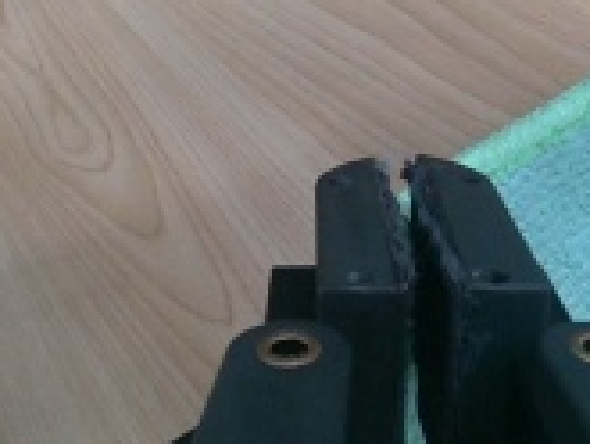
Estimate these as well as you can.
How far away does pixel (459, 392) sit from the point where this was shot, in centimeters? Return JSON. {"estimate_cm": 7.7}
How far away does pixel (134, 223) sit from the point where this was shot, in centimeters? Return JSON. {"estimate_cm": 22.8}
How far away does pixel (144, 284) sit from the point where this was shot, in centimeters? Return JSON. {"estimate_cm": 21.1}
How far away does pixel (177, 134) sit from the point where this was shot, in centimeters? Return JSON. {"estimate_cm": 25.1}
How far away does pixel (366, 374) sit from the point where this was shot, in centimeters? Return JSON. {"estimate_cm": 7.8}
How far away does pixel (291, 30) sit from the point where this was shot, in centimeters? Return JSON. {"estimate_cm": 27.7}
